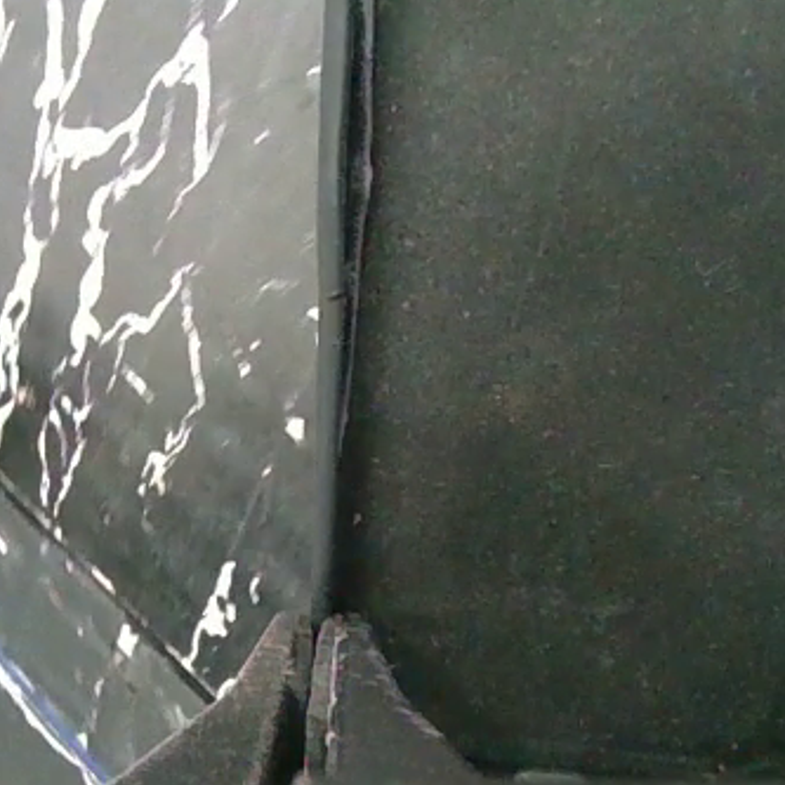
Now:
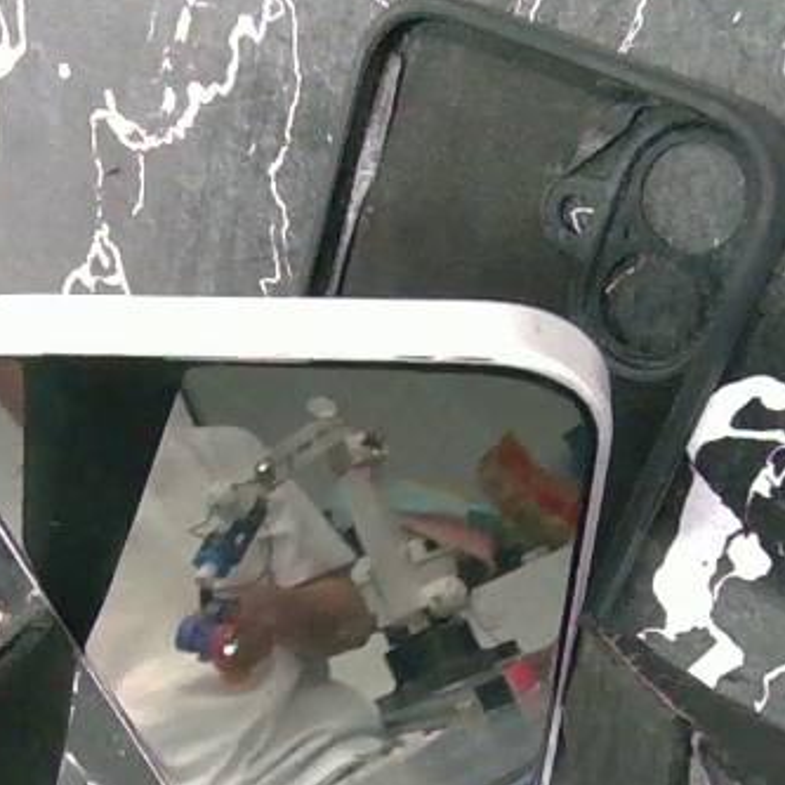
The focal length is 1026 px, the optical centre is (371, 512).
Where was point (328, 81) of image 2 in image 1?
out of view
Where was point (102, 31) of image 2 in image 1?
out of view
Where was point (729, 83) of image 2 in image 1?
out of view
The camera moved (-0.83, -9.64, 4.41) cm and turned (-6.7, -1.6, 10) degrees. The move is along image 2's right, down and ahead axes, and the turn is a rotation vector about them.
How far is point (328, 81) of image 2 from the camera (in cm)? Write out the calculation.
Same point in image 1: out of view, so can't triangulate
Depth ≈ 18.5 cm
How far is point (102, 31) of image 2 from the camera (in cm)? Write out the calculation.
Same point in image 1: out of view, so can't triangulate
Depth ≈ 21.2 cm
